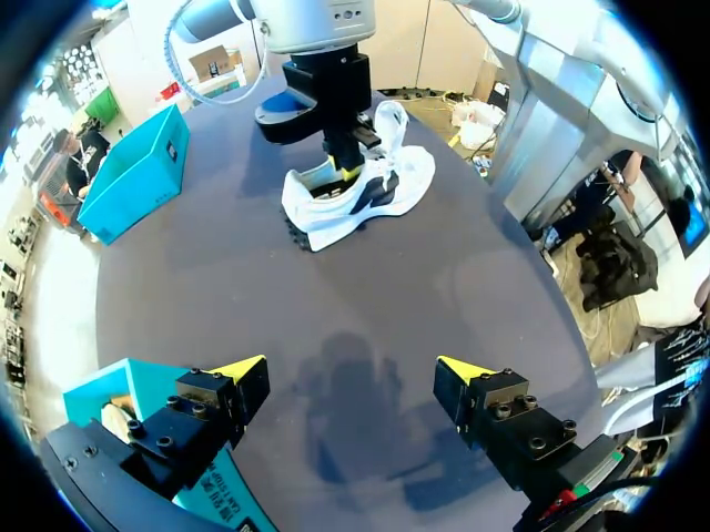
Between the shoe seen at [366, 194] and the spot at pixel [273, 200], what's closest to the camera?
shoe seen at [366, 194]
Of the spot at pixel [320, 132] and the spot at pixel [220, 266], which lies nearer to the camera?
spot at pixel [220, 266]
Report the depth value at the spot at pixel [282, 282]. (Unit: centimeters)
33.7
